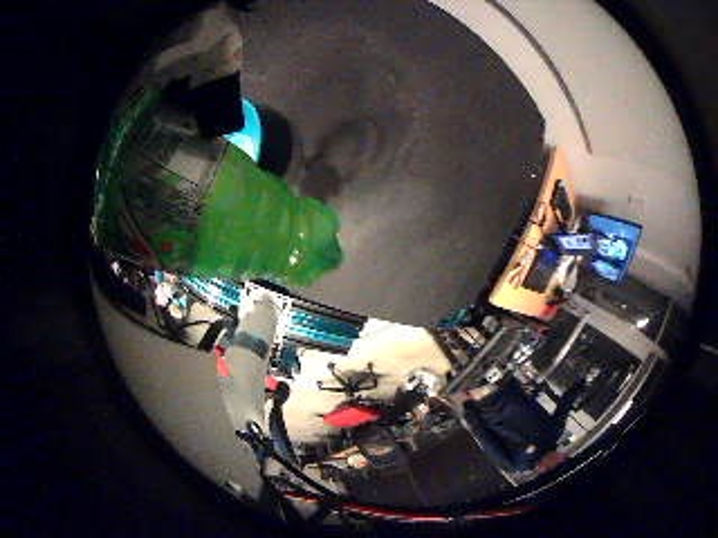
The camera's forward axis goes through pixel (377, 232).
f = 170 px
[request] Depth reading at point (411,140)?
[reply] 327 mm
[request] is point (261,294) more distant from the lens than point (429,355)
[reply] No
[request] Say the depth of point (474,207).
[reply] 407 mm
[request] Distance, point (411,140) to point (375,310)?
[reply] 391 mm
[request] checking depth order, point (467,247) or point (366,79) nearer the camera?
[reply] Point (366,79)
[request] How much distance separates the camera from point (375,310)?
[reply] 380 mm
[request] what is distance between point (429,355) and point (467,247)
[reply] 2409 mm
